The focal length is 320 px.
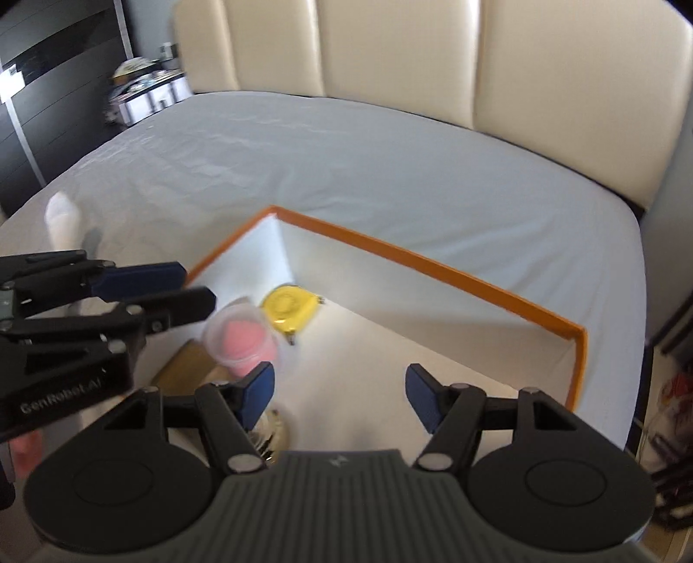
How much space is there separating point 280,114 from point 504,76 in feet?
1.994

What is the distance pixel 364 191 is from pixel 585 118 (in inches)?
19.59

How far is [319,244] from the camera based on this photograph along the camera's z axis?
11.61 inches

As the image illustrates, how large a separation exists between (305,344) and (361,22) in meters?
0.813

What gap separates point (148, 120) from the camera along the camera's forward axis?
1.133m

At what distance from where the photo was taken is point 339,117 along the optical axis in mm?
753

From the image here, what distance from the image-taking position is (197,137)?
804 mm

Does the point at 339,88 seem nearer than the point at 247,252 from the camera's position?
No

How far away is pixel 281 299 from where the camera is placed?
0.346 m

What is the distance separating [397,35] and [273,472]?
0.867 metres

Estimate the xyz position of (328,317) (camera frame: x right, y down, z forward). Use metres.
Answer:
(-0.015, 0.027, 0.346)

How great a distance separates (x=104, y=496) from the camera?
38 mm

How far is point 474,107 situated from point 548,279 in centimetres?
48.7

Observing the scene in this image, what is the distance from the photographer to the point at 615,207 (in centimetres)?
47.1

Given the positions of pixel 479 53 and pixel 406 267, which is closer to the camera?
pixel 406 267

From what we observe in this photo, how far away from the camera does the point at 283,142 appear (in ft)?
2.223

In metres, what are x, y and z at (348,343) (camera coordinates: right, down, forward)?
(0.006, 0.051, 0.325)

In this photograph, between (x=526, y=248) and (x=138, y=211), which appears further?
(x=138, y=211)

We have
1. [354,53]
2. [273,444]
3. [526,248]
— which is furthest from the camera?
[354,53]

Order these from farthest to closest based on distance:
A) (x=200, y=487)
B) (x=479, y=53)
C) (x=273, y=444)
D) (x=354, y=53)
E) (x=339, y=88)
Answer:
(x=339, y=88) > (x=354, y=53) > (x=479, y=53) > (x=273, y=444) > (x=200, y=487)

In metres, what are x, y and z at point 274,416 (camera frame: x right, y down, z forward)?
(-0.058, 0.107, 0.262)

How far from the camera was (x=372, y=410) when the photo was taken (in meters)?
0.278

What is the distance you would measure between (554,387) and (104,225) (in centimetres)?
78.5
